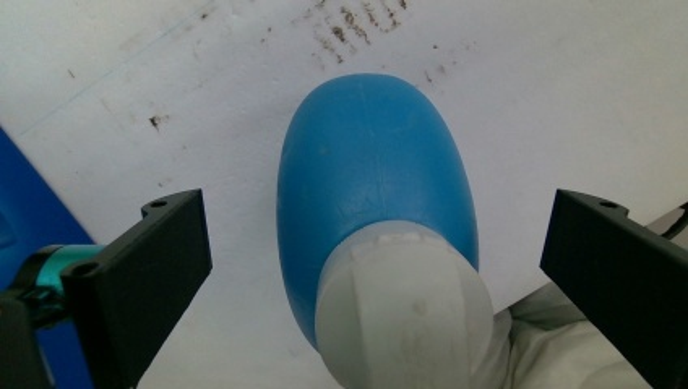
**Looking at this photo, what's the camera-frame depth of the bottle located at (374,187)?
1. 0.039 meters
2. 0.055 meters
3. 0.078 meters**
3

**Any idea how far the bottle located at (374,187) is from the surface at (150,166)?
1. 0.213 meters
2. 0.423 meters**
1

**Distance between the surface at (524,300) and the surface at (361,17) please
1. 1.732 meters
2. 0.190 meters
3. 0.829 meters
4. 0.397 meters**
4

